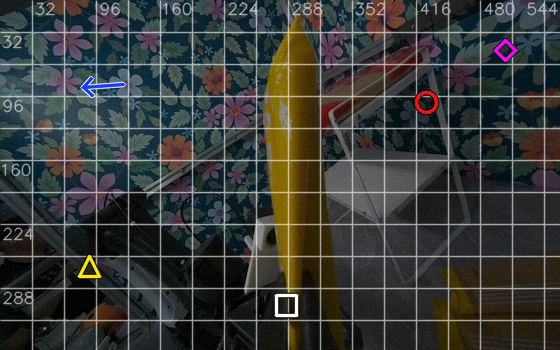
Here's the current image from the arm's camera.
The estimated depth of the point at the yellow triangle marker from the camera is 60.8 cm.
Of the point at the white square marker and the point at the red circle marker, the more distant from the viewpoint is the point at the red circle marker.
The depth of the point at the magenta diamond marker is 37.2 cm.
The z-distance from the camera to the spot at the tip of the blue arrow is 59.0 cm.
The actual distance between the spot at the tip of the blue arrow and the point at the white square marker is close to 86.4 cm.
